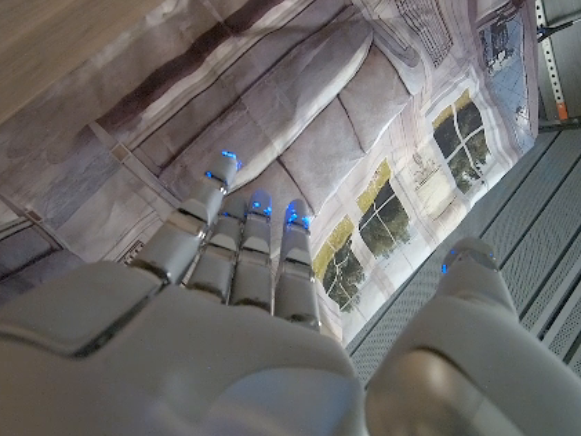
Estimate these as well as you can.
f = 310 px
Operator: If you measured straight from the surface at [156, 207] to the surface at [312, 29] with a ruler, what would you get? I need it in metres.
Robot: roughly 0.461 m
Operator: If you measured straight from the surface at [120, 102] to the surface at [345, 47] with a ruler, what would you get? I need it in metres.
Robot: roughly 0.457 m
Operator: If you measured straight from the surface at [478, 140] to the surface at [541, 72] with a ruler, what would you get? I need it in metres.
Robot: roughly 1.471 m
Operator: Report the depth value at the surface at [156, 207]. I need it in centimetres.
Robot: roughly 57.5 cm
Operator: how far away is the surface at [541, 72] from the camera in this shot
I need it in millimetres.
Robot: roughly 1926 mm
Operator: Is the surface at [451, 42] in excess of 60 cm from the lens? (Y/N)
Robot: Y
